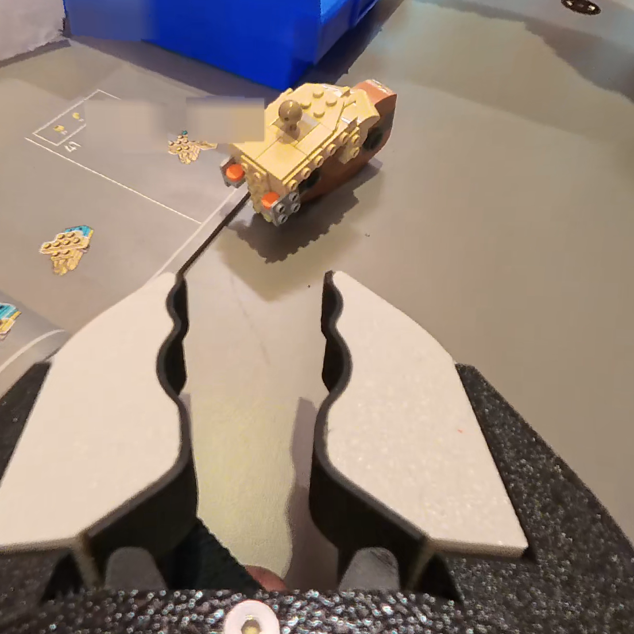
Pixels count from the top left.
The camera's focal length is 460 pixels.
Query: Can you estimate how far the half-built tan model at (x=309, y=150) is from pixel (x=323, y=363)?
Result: About 3.6 inches
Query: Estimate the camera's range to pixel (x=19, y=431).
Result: About 2.8 inches
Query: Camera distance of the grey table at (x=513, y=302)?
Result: About 9.4 inches
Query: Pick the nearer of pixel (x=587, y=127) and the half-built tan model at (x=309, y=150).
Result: The half-built tan model at (x=309, y=150)
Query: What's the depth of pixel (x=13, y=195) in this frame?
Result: About 8.3 inches
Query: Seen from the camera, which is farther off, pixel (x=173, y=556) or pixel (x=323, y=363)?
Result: Pixel (x=323, y=363)
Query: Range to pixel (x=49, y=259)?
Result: About 7.6 inches
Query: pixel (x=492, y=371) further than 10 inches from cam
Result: No
